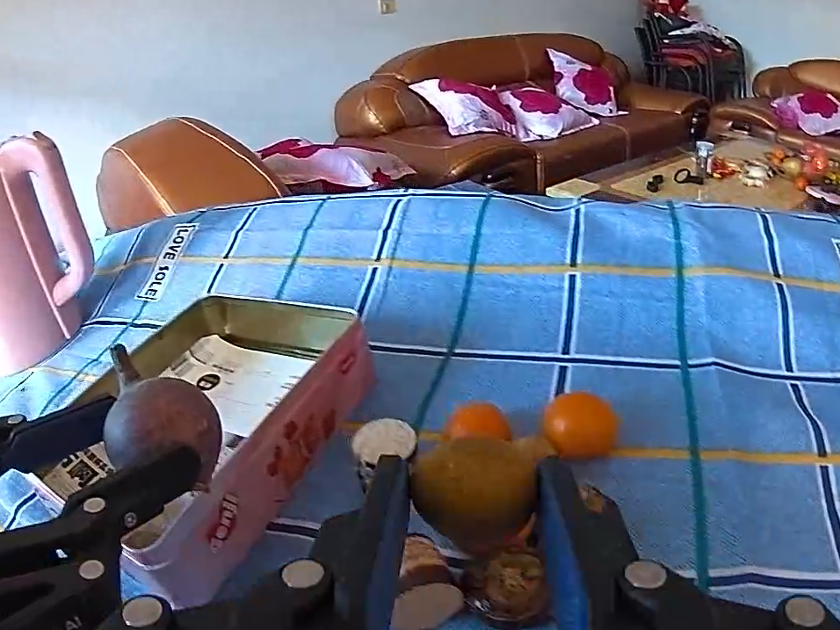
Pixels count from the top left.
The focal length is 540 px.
If the robot turns its camera a little to the left, does the pink kettle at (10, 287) move toward the middle of the view?
Answer:
yes
If the image were flipped horizontally, which would be further left, the dark brown fruit at (155, 415) or the pink kettle?
Answer:
the dark brown fruit
In a coordinate system for this image where y increases upward, would the pink kettle get a higher y value than the dark brown fruit at (155, 415)?
Answer:
yes
If the true camera distance of the dark brown fruit at (155, 415) were mistakenly recorded as the distance of the brownish-yellow fruit at (473, 486), would the recorded value for the brownish-yellow fruit at (473, 486) be too high or too low?
Answer:
too high
Suppose the dark brown fruit at (155, 415) and the brownish-yellow fruit at (473, 486) swapped spots. In the image, which side of the dark brown fruit at (155, 415) would the brownish-yellow fruit at (473, 486) then be on: right or left?
Answer:
left
Does the brownish-yellow fruit at (473, 486) fall short of being as far from the camera as the pink kettle?
Answer:
yes
